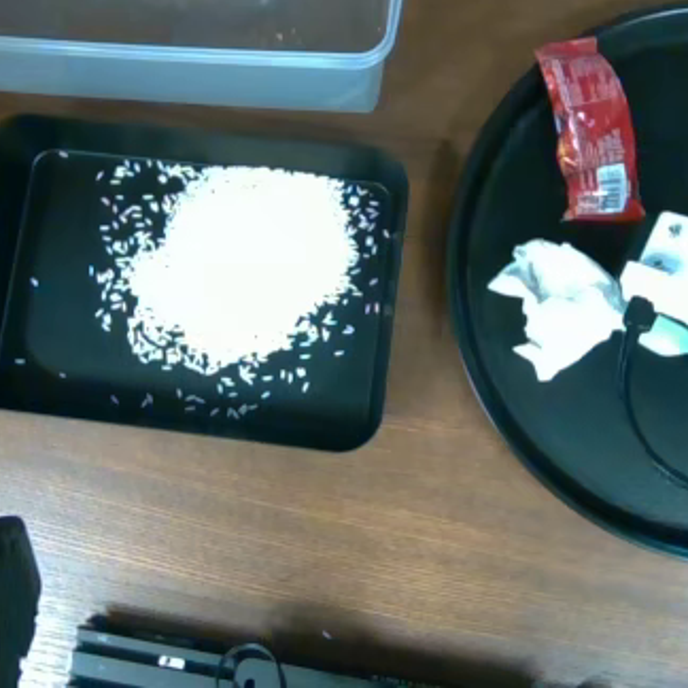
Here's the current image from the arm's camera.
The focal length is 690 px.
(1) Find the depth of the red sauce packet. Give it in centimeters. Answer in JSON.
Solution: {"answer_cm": 43.2}
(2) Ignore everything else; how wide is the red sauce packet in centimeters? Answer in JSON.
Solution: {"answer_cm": 4.6}
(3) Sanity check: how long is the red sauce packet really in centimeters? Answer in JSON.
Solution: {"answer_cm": 12.0}
